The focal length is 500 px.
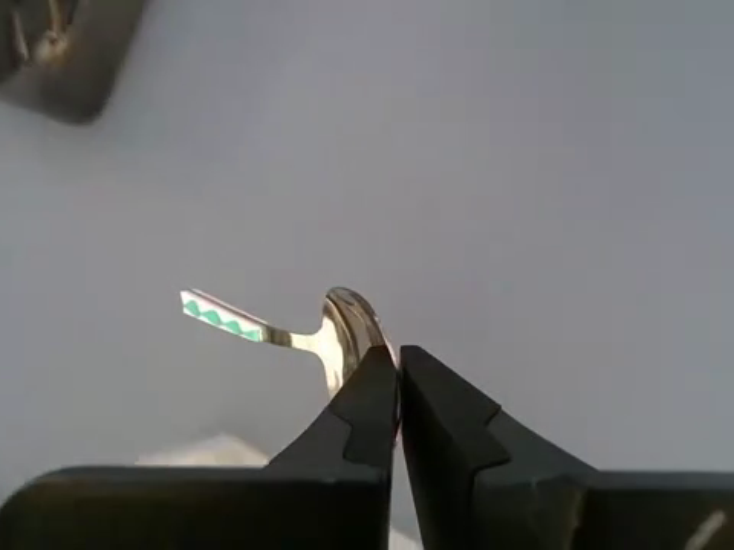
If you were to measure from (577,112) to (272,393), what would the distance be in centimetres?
26.4

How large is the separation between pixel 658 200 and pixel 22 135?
428 millimetres

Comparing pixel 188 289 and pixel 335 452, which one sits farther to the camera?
pixel 188 289

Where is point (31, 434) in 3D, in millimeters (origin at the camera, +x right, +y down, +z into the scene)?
(-233, 111, 329)

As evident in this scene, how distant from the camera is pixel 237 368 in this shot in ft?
1.059

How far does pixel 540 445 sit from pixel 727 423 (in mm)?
315

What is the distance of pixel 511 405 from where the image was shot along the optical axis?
312 millimetres

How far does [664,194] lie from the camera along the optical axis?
31.1 centimetres

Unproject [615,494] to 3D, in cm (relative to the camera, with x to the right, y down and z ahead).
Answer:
(1.8, 1.6, 3.5)

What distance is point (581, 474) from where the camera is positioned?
0.038m

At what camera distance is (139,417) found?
1.067ft

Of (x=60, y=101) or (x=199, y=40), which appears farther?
(x=199, y=40)

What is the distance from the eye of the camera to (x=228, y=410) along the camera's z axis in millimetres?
322

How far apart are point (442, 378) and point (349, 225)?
9.48 inches

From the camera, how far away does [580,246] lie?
0.313 metres

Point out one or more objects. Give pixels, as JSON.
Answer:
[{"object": "silver spoon", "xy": [340, 327]}]

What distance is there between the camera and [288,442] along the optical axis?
31.9 centimetres
